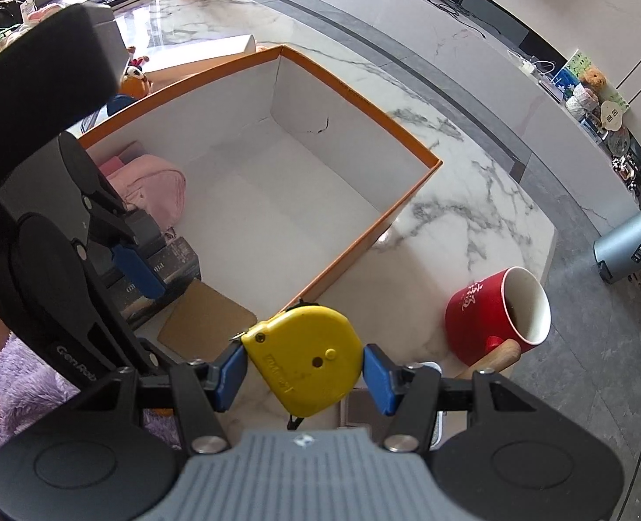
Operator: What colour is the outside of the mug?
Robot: The outside of the mug is red.
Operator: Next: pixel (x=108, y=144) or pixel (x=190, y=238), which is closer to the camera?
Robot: pixel (x=108, y=144)
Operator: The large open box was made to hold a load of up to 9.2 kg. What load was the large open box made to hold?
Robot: Up to 9.2 kg
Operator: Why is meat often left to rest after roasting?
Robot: Resting helps the meat keep its juices when it is cut.
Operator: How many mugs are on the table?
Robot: There is one mug on the table.
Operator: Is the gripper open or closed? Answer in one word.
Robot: Closed
